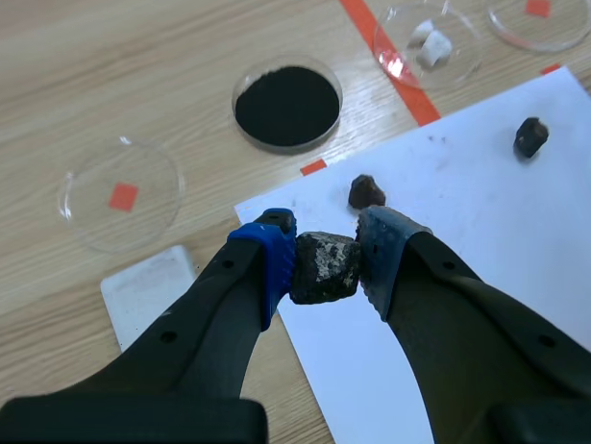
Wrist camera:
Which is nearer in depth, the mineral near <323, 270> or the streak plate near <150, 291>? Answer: The mineral, it seems.
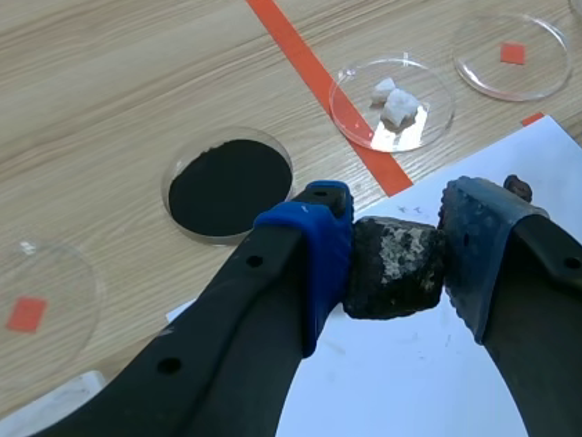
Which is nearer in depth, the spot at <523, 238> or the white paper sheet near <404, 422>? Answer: The spot at <523, 238>, it seems.
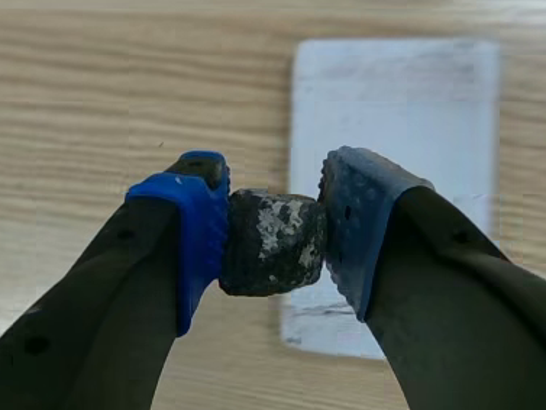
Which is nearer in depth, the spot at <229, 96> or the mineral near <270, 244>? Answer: The mineral near <270, 244>, it seems.
